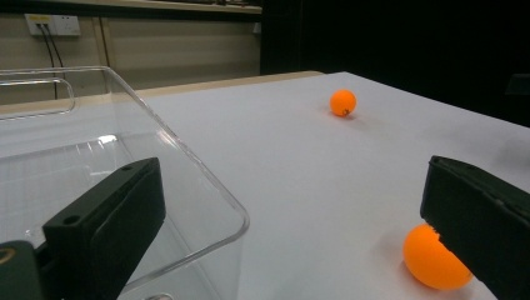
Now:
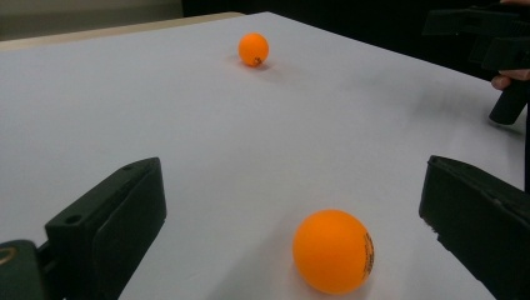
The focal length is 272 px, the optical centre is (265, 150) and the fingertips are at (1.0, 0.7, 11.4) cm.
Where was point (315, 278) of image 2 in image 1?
[424, 274]
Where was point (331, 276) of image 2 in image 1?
[437, 274]
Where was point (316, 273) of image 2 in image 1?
[424, 270]
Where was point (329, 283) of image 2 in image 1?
[435, 279]
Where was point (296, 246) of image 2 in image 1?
[406, 250]
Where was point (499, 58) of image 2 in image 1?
out of view
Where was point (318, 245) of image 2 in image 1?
[425, 248]
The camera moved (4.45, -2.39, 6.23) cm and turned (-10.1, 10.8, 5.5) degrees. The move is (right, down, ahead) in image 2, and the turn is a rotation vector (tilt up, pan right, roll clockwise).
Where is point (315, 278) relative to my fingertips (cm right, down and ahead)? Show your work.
Same point in image 1: (424, 274)
Lens distortion: small
Corrected for the turn = (424, 274) rotated by (10.1, -10.8, -5.5) degrees = (362, 201)
Shift in y = 201 - 278 = -77 px
Pixels from centre = 201 - 150 = 51 px
Depth = (focal length × move down - pixels from centre × move ahead) / shift = (272 × (-2.39) - 51 × 6.23) / (-77) = (-650.08 - 317.73) / (-77) = -967.81 / (-77) = 12.6 cm
Right of the camera = (x - centre x) × depth / focal length = (315 - 265) × 12.6 / 272 = 2.3 cm
Down from the camera = (y - centre y) × depth / focal length = (278 - 150) × 12.6 / 272 = 5.9 cm
From the fingertips = (right, down, depth) - fingertips = (2.3, 5.9, 12.6) - (1.0, 0.7, 11.4) = (1.3, 5.2, 1.2) cm
If I closed now, would that point be between the fingertips? no
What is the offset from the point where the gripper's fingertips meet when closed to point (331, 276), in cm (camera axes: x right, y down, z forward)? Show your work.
Same point in image 1: (437, 274)
Lens distortion: small
Corrected for the turn = (437, 274) rotated by (10.1, -10.8, -5.5) degrees = (372, 199)
Shift in y = 199 - 276 = -77 px
Pixels from centre = 199 - 150 = 49 px
Depth = (focal length × move down - pixels from centre × move ahead) / shift = (272 × (-2.39) - 49 × 6.23) / (-77) = (-650.08 - 305.27) / (-77) = -955.35 / (-77) = 12.4 cm
Right of the camera = (x - centre x) × depth / focal length = (331 - 265) × 12.4 / 272 = 3.0 cm
Down from the camera = (y - centre y) × depth / focal length = (276 - 150) × 12.4 / 272 = 5.7 cm
From the fingertips = (right, down, depth) - fingertips = (3.0, 5.7, 12.4) - (1.0, 0.7, 11.4) = (2.0, 5.0, 1.0) cm
If I closed now, would that point be between the fingertips? no
